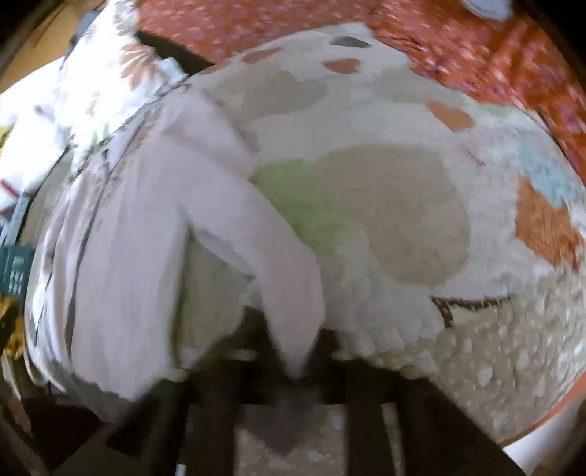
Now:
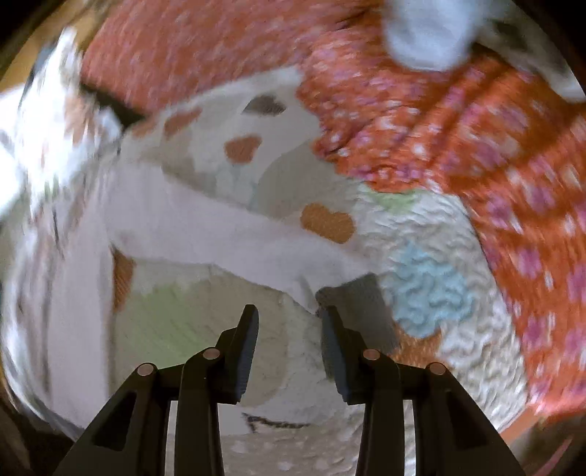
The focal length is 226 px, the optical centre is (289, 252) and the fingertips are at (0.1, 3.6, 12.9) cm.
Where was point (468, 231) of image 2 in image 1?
[552, 141]
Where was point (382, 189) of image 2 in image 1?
[481, 100]
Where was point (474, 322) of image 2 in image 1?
[581, 205]
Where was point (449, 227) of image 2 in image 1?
[539, 135]
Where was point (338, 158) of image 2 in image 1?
[438, 75]
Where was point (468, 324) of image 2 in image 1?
[579, 205]
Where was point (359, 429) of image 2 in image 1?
[548, 298]
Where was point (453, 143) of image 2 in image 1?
[523, 71]
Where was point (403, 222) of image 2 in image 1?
[507, 124]
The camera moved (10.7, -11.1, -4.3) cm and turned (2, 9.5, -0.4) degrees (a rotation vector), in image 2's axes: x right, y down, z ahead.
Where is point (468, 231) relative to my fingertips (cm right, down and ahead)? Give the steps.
Match in image 1: (552, 141)
Lens distortion: too large to triangulate
Estimated depth ≈ 19.4 cm
Right of the camera ≈ 20.2 cm
Down from the camera ≈ -2.4 cm
Offset = (right, down, depth) - fingertips = (20.2, -2.4, 19.4) - (0.1, 3.6, 12.9) = (20.1, -6.0, 6.5) cm
Between the fingers? no
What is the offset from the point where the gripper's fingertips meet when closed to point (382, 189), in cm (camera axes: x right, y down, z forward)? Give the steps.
Match in image 1: (481, 100)
Lens distortion: too large to triangulate
Estimated depth ≈ 23.2 cm
Right of the camera ≈ 10.5 cm
Down from the camera ≈ -7.1 cm
Offset = (right, down, depth) - fingertips = (10.5, -7.1, 23.2) - (0.1, 3.6, 12.9) = (10.4, -10.7, 10.3) cm
Between the fingers? no
